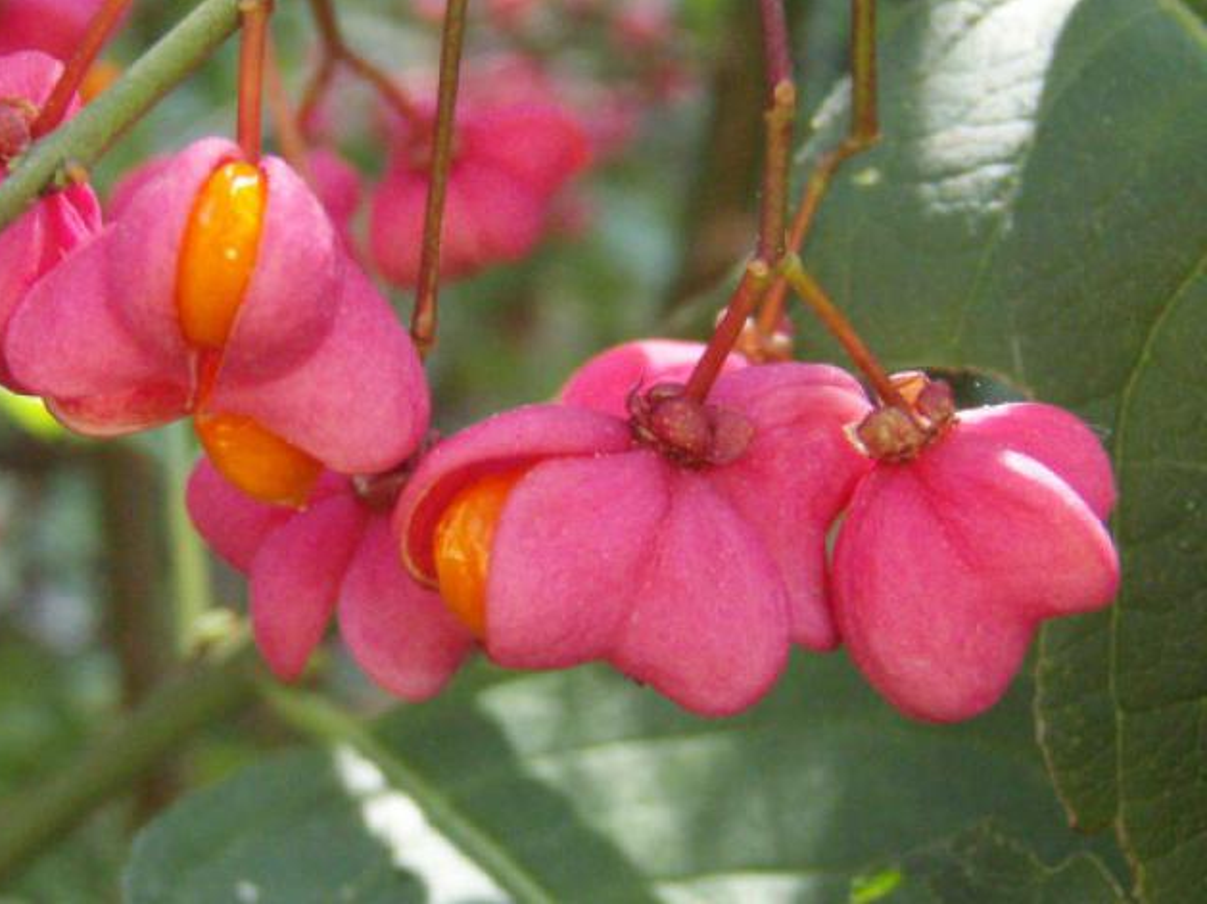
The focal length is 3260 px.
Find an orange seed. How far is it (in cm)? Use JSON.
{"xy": [219, 252], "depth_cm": 9.9}
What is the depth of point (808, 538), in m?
0.11
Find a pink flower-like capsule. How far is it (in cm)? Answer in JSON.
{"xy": [643, 523], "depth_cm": 10.3}
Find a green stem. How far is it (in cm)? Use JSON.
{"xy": [448, 81], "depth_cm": 10.5}
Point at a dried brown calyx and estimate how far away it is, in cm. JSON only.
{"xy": [687, 427], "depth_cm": 10.4}
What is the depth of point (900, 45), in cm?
13.0
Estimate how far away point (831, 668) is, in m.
0.14
